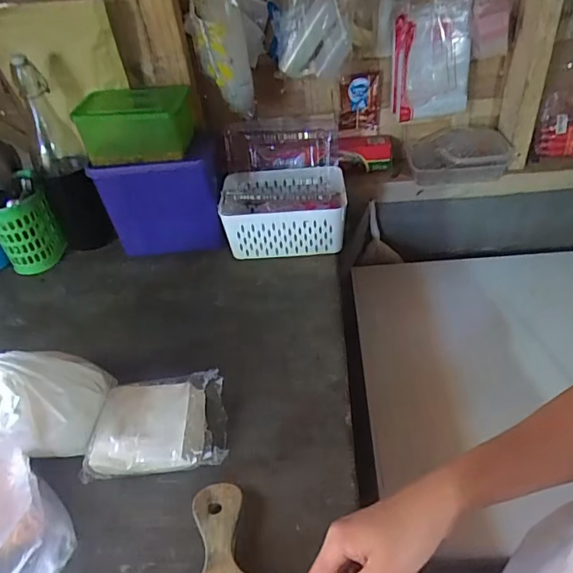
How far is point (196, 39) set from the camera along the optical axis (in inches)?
31.36

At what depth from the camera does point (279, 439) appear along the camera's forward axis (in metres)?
0.561

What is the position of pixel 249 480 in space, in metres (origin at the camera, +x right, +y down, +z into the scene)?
(-0.039, 0.207, 0.518)

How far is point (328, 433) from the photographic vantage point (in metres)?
0.559

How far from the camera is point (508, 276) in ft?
3.063

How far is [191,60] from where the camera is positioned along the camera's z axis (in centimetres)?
85.1

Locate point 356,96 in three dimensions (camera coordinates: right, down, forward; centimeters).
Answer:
(12.5, -33.6, 87.2)

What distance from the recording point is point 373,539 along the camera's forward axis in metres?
0.371

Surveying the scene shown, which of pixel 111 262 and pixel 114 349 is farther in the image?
pixel 111 262

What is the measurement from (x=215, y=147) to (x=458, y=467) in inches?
25.54

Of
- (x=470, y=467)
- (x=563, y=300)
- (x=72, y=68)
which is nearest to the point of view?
(x=470, y=467)

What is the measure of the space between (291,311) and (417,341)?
368mm

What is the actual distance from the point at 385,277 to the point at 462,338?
0.204 m

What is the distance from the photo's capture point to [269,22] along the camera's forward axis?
792mm

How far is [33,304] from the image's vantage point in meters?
0.783

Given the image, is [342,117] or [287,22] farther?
[342,117]

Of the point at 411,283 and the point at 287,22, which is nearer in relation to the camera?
the point at 287,22

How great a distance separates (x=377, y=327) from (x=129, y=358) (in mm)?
499

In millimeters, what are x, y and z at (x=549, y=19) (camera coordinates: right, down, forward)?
(394, -399, 725)

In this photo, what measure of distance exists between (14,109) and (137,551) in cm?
82.6

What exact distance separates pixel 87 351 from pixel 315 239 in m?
0.382

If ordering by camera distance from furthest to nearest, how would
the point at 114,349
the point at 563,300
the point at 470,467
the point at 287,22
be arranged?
1. the point at 563,300
2. the point at 287,22
3. the point at 114,349
4. the point at 470,467

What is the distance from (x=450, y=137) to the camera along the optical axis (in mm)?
860
